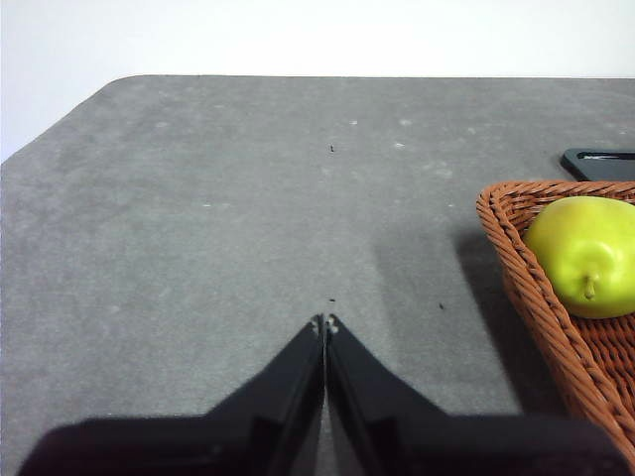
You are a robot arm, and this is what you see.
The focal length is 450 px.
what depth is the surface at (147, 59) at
Approx. 71cm.
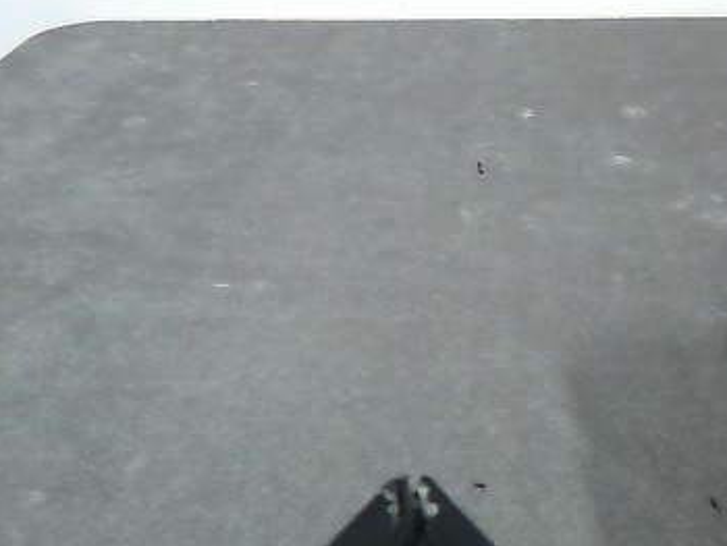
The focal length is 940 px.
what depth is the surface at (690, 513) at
Approx. 28cm.
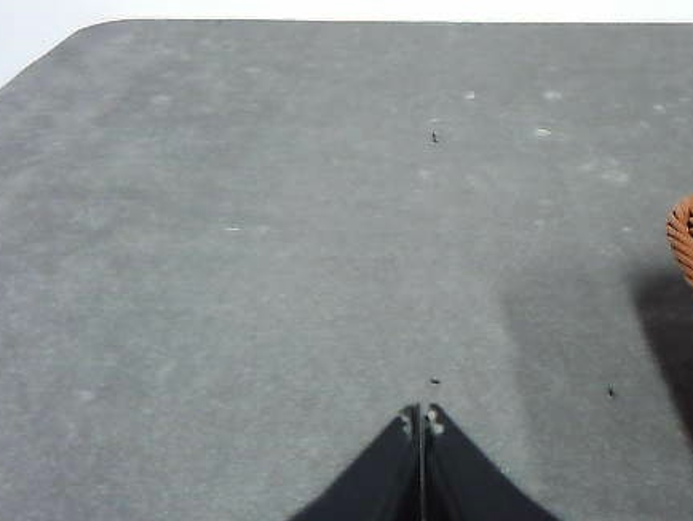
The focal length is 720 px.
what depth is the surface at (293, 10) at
Approx. 74cm.
